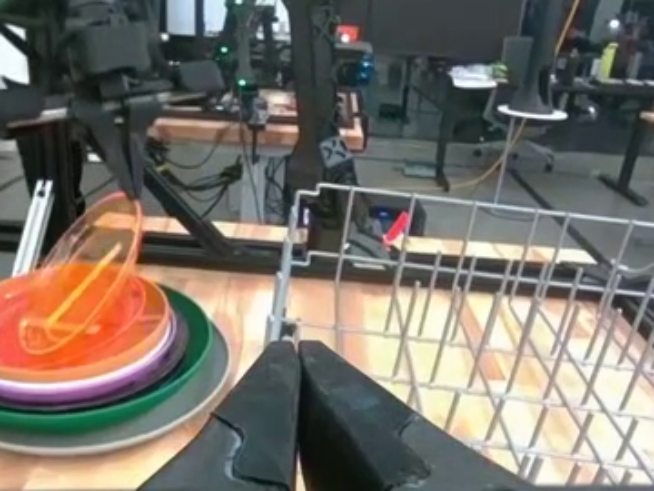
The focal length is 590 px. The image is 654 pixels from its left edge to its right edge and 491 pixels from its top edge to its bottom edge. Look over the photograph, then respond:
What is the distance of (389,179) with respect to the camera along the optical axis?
4494 millimetres

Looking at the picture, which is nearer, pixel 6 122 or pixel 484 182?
pixel 6 122

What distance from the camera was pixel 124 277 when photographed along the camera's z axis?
548 millimetres

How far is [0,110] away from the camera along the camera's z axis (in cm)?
42.4

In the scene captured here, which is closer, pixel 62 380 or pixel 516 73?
pixel 62 380

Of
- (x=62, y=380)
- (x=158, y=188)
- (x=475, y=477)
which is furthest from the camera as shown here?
(x=158, y=188)

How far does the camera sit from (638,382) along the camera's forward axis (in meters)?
0.618

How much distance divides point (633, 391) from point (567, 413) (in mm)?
91

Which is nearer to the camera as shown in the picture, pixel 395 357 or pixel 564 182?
pixel 395 357

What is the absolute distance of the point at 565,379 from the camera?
2.003ft

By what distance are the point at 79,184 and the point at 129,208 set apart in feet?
0.948

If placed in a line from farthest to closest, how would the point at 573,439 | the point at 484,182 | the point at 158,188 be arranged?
1. the point at 484,182
2. the point at 158,188
3. the point at 573,439

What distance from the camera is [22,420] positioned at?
1.344ft

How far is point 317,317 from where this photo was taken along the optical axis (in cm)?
68.3

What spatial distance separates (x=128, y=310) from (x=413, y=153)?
4.744 metres

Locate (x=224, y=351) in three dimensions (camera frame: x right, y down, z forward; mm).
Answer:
(-98, 100, 550)

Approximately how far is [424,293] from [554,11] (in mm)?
3683

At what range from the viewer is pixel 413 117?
5070 mm

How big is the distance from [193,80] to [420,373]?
350 mm

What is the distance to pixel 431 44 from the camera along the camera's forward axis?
13.735ft

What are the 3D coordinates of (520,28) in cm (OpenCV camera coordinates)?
(125.8, -142.8, 411.8)

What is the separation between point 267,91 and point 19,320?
6.900ft

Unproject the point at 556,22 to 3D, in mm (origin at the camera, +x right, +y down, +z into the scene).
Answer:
(1405, -1375, 3891)
